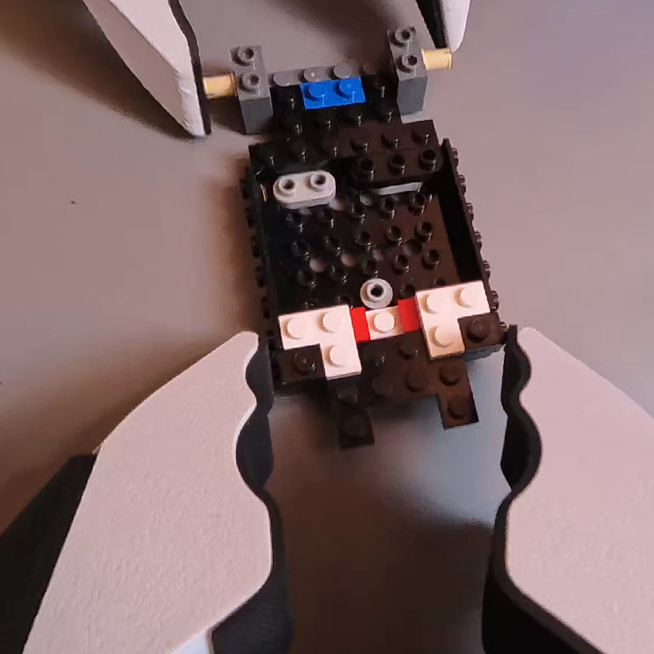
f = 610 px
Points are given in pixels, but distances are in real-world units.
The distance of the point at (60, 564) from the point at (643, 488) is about 0.08 metres.
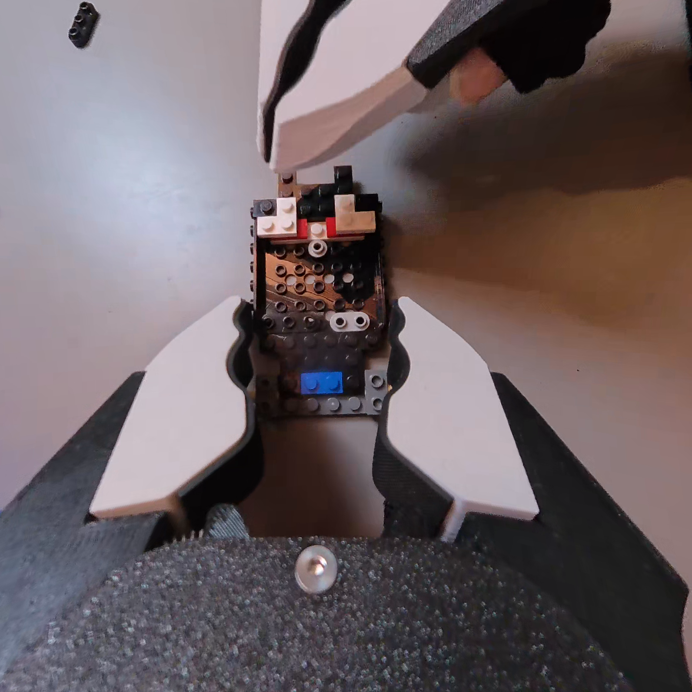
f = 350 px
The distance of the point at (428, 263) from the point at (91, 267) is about 0.15 metres.
